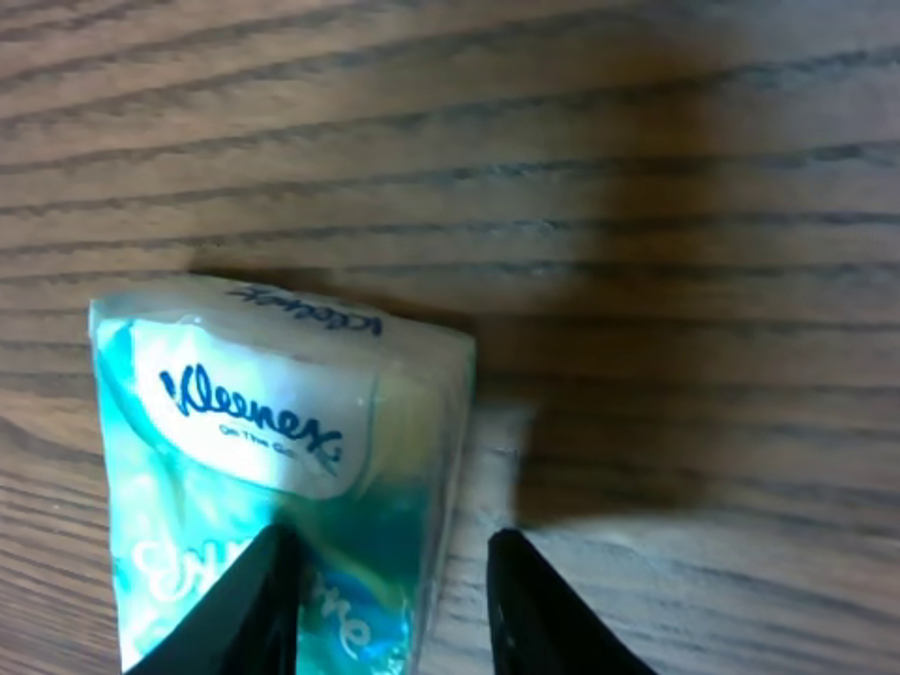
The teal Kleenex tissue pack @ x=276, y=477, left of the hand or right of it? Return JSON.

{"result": "left"}

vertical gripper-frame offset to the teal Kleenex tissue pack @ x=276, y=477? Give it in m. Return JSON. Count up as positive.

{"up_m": 0.019}

